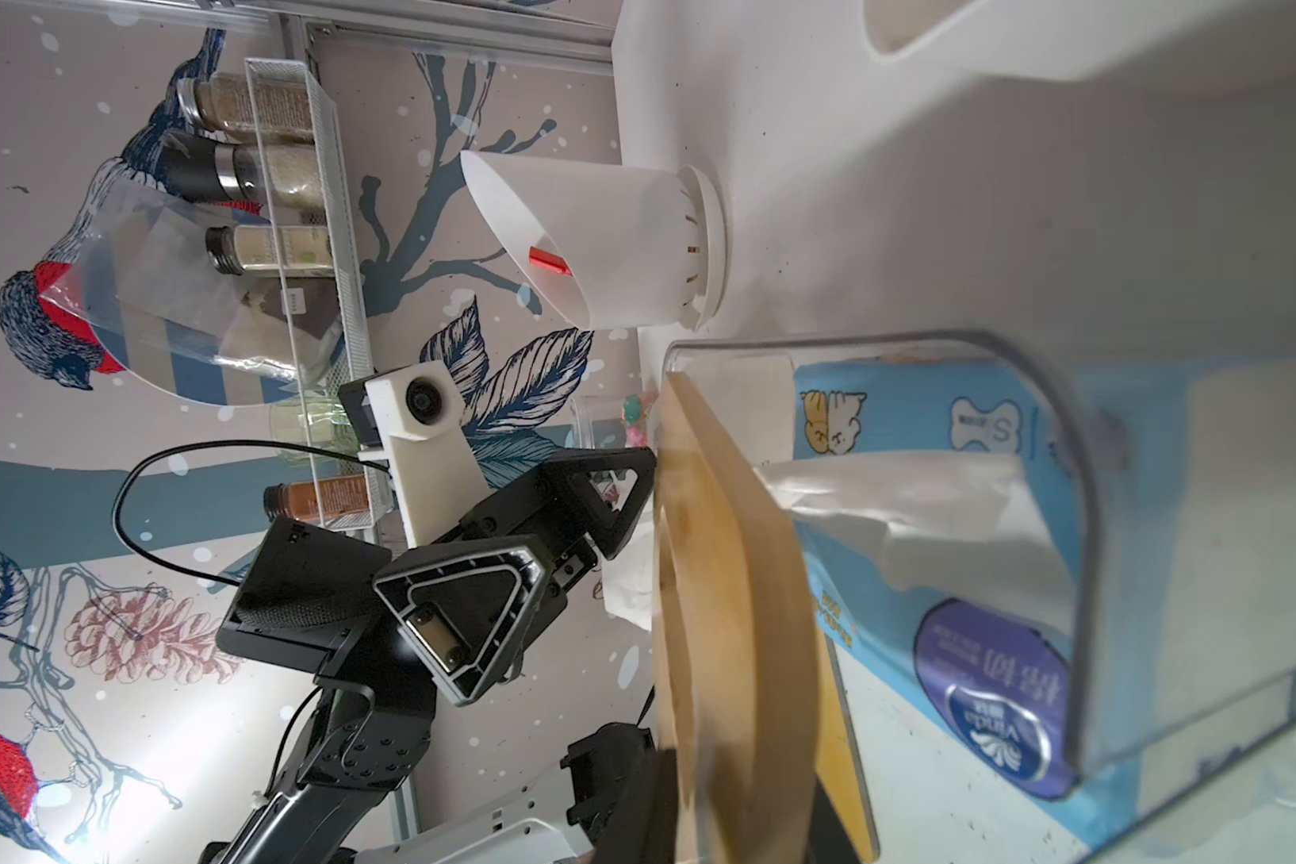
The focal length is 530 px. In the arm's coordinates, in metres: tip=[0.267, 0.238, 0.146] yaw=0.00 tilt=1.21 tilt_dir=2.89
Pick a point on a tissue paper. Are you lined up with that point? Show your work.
Tissue paper: pixel (983, 660)
Spot straight below the gripper: (1030, 682)
Offset right in the picture ≈ -0.012 m
Offset up in the picture ≈ -0.002 m
Picture right, in the arm's axes = (cos(yaw), sin(yaw)) = (cos(0.00), sin(0.00)) = (1.000, 0.000)
Picture up, in the arm's axes = (-sin(yaw), cos(yaw)) = (0.000, 1.000)
Move = offset right × picture right + offset up × picture up = -0.012 × (1.000, 0.000) + (-0.002) × (0.000, 1.000) = (-0.012, -0.002) m
Target = tip + move = (0.267, 0.238) + (-0.012, -0.002) = (0.255, 0.236) m
Length of the move = √((-0.012)² + (-0.002)²) = 0.012 m
Lined up (within 0.02 m)? 0.012 < 0.02, so yes
